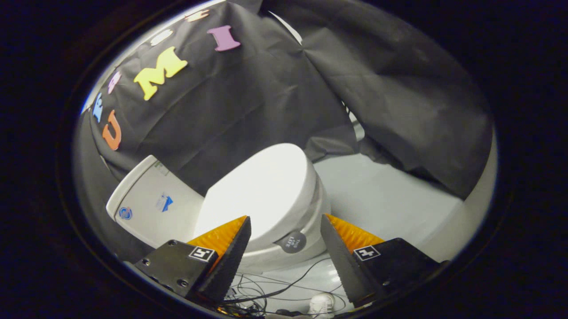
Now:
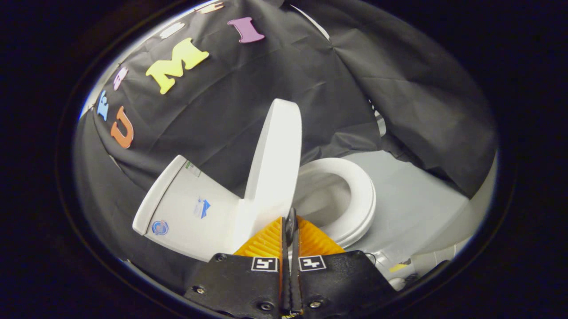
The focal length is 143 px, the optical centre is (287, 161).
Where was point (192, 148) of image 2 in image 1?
[171, 152]
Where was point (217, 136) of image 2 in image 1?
[193, 141]
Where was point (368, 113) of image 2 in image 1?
[342, 116]
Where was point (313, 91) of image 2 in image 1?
[286, 96]
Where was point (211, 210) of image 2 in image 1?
[173, 206]
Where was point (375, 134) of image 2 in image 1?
[351, 137]
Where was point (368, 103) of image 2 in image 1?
[341, 105]
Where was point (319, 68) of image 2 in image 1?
[290, 72]
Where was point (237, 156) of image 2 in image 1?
[212, 161]
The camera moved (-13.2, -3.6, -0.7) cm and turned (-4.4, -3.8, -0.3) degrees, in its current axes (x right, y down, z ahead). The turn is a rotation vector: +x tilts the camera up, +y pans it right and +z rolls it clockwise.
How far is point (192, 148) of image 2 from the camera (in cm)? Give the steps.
Match in image 1: (171, 152)
Lens distortion: too large to triangulate
Depth ≈ 84.5 cm
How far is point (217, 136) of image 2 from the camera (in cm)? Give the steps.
Match in image 1: (193, 141)
Lens distortion: too large to triangulate
Depth ≈ 86.8 cm
